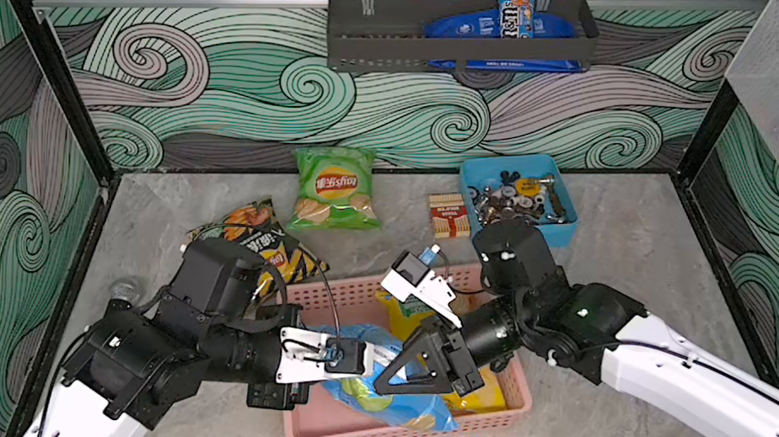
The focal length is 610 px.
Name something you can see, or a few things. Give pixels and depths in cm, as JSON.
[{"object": "blue packet on shelf", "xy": [473, 23], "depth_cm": 94.9}, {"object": "small snack packet on shelf", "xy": [516, 4], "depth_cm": 92.5}, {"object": "red playing card box", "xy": [450, 220], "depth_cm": 113.5}]
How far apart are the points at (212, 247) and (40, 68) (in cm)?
73.8
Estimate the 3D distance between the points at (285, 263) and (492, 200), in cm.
41.0
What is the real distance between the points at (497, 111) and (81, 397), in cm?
93.0
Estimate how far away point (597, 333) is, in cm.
54.3
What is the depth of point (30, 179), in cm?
102.1
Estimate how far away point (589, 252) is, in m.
1.11
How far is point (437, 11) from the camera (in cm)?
96.8
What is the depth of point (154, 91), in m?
1.14
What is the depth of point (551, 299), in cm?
60.0
